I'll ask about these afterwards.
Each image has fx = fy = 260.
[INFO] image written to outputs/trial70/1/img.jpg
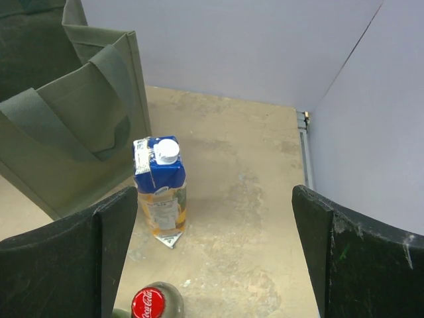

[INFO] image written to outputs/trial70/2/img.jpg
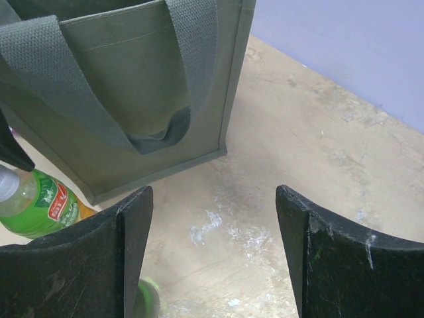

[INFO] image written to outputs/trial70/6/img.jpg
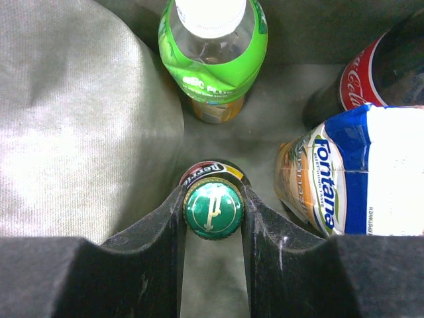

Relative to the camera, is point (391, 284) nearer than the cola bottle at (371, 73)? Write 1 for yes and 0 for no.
1
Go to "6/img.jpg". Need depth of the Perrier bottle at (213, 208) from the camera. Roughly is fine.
About 111 millimetres.
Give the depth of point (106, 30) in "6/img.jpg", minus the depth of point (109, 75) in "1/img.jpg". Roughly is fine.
-180 millimetres.
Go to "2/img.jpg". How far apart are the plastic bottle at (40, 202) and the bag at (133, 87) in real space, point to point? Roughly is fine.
About 137 millimetres.
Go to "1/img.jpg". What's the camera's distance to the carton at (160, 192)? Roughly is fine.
About 370 millimetres.
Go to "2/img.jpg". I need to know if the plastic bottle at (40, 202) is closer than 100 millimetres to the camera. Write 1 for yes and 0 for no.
0
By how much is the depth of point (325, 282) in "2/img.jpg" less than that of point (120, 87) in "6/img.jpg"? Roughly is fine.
73 millimetres.
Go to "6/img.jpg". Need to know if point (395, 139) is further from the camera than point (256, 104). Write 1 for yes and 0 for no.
0
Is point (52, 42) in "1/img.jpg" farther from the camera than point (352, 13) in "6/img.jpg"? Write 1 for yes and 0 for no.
1
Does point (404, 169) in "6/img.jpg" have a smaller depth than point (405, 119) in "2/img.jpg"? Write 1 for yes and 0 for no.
1
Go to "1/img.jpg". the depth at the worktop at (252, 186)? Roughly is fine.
About 606 millimetres.
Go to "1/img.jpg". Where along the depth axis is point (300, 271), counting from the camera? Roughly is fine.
About 516 millimetres.
